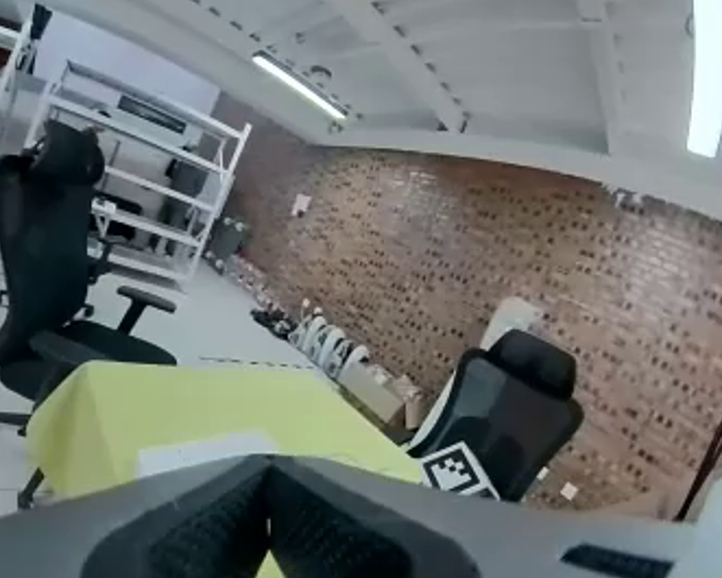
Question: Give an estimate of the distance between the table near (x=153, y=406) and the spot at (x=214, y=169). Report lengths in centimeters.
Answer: around 322 centimetres

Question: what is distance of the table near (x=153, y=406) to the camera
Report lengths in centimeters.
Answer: around 44 centimetres

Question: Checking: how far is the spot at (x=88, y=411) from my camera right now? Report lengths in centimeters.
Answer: around 38 centimetres

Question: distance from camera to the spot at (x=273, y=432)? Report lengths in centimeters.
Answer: around 55 centimetres

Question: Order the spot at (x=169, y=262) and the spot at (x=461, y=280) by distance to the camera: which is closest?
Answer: the spot at (x=461, y=280)

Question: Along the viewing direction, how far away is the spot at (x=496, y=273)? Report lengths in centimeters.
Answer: around 275 centimetres

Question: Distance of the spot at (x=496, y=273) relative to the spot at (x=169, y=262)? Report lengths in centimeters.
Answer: around 359 centimetres

